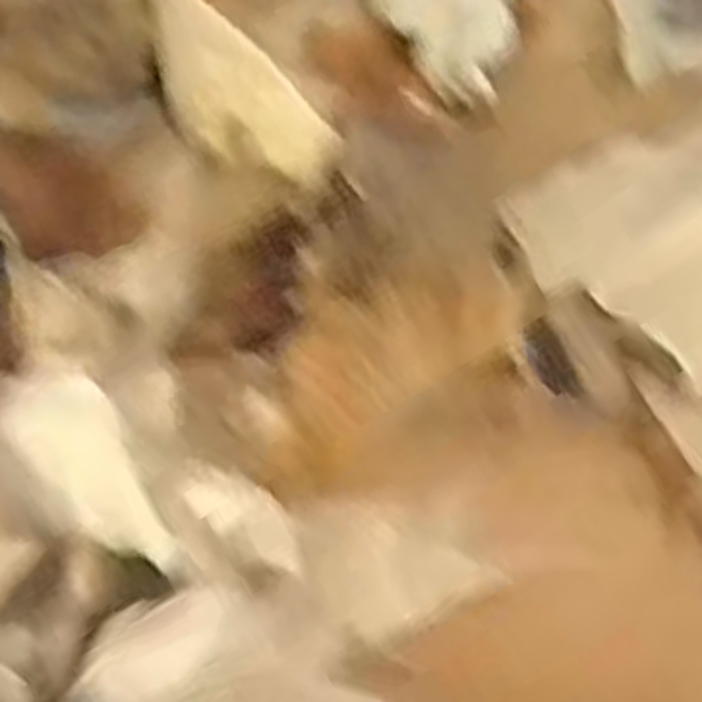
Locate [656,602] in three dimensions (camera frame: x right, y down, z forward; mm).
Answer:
(125, 103, 483)

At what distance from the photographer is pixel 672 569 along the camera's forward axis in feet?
1.60

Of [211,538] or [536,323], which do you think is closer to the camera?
[211,538]

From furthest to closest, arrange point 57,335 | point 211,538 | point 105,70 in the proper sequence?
point 105,70 → point 57,335 → point 211,538

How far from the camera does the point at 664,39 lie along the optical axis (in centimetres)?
62.9

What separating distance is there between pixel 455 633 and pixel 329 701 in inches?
3.89

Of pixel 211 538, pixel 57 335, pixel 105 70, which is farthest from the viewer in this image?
pixel 105 70

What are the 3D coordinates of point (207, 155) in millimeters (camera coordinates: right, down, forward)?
(-71, -96, 589)

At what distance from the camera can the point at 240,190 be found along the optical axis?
0.58 m

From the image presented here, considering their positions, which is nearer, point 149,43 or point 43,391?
point 43,391

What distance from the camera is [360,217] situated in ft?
1.72

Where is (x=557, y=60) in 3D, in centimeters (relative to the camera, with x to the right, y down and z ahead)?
(10.8, -15.2, 64.7)

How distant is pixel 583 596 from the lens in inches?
19.02

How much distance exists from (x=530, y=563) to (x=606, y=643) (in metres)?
0.04

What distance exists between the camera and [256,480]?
19.13 inches

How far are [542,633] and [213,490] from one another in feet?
0.48

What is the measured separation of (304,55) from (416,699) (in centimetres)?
34.3

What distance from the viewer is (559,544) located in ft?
1.62

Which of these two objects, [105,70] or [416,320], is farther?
[105,70]

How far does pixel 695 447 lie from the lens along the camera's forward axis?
506 millimetres

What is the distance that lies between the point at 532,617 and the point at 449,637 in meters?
0.04

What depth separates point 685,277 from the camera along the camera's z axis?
0.54m

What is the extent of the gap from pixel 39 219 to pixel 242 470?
15.9 cm
